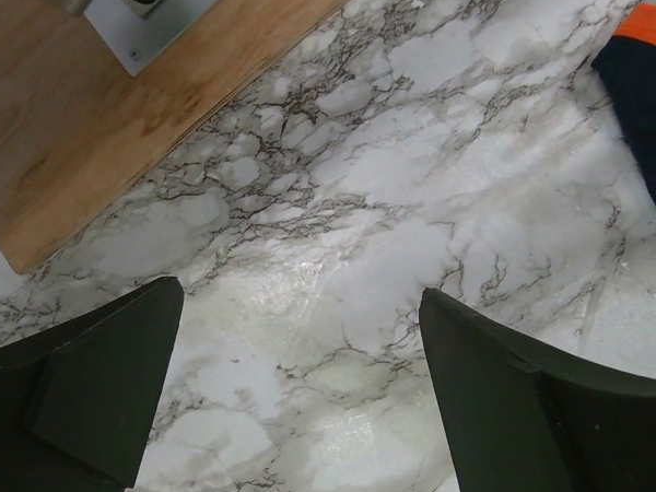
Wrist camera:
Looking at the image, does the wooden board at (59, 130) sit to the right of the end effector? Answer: No.
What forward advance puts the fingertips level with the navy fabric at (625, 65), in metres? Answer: 0.166 m.
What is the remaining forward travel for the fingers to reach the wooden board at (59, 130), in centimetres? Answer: 20.5 cm.
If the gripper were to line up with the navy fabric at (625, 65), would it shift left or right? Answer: Right.
